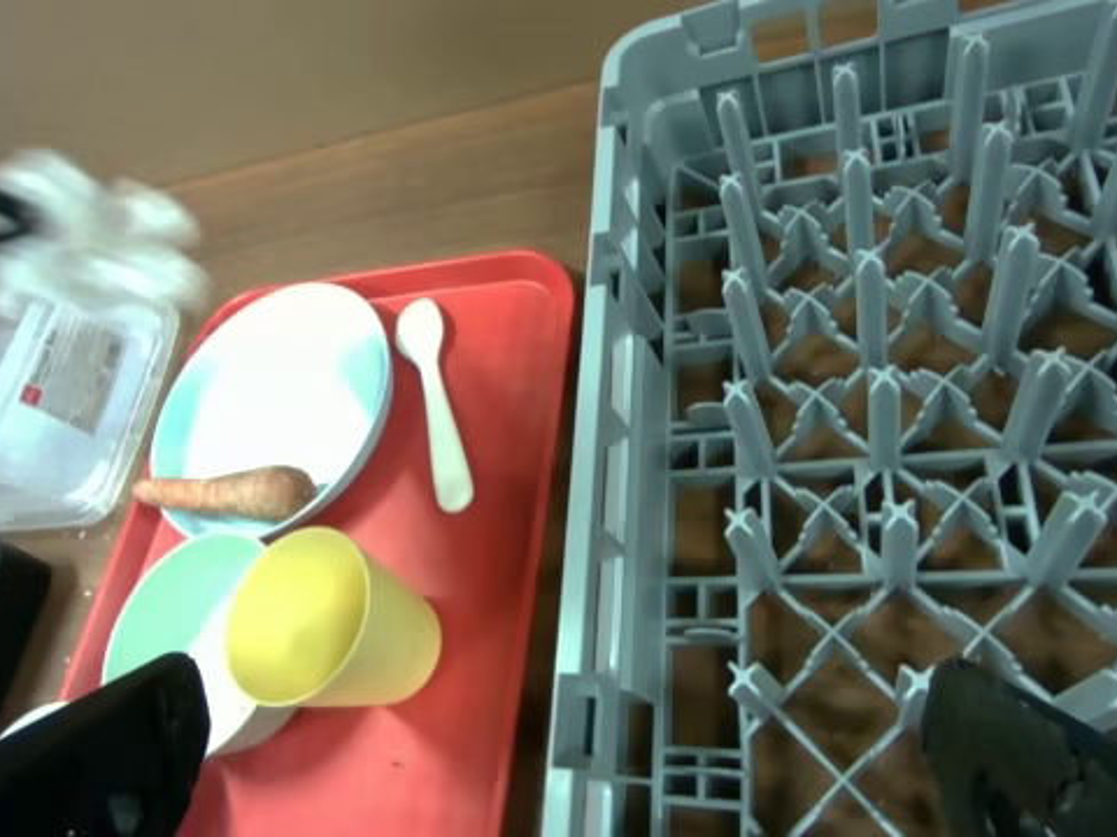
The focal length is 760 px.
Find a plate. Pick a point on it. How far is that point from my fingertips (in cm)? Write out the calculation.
Where the fingertips would meet: pixel (563, 693), depth: about 9.5 cm
Plate: pixel (280, 396), depth: about 50.3 cm
Forward = object depth - fingertip depth = 50.3 - 9.5 = 40.8 cm
Right of the fingertips: about -19.0 cm
Down from the fingertips: about -4.8 cm
Straight-line distance = sqrt(forward^2 + right^2 + down^2) = sqrt(40.8^2 + (-19.0)^2 + (-4.8)^2) = 45.3 cm
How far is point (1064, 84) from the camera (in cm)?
37.8
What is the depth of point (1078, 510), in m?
0.229
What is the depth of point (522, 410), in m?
0.429
